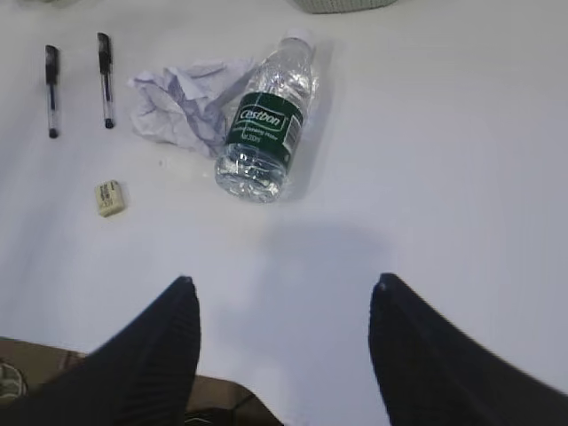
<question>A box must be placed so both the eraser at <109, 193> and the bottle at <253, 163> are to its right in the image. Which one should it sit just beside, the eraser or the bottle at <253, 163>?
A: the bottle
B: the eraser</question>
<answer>B</answer>
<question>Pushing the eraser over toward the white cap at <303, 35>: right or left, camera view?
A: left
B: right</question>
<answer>B</answer>
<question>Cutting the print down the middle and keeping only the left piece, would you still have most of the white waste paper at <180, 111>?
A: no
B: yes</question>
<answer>B</answer>
